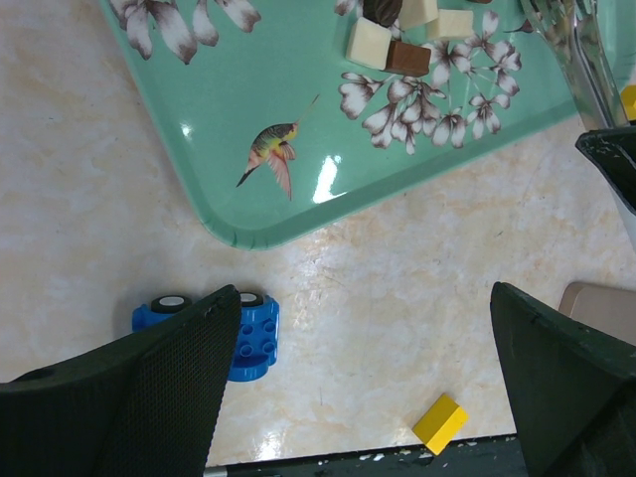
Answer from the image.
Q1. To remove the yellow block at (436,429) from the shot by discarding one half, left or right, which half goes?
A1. Right

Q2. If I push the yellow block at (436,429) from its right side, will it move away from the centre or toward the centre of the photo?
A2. Toward the centre

